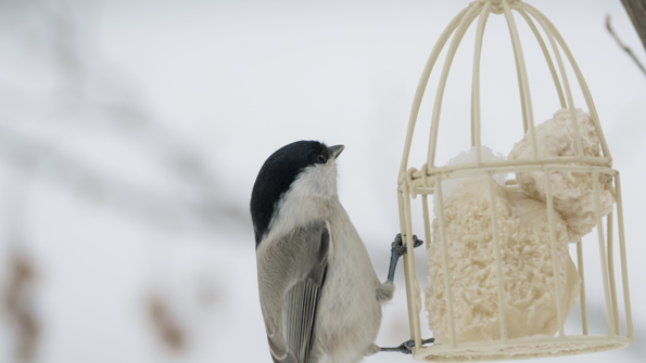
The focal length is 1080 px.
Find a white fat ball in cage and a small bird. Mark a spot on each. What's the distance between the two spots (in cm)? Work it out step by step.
White fat ball in cage: pixel (482, 269), depth ≈ 32.6 cm
Small bird: pixel (314, 284), depth ≈ 39.0 cm
Offset across the image ≈ 5.5 cm
Depth offset = 39.0 − 32.6 = 6.4 cm
Straight-line distance = √(offset across the image² + depth offset²) = √(5.5² + 6.4²) = 8.4 cm
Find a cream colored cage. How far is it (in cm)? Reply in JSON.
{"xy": [515, 202], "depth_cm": 33.5}
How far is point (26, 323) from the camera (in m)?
0.430
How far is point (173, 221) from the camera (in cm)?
46.0
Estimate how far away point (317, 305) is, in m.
0.391
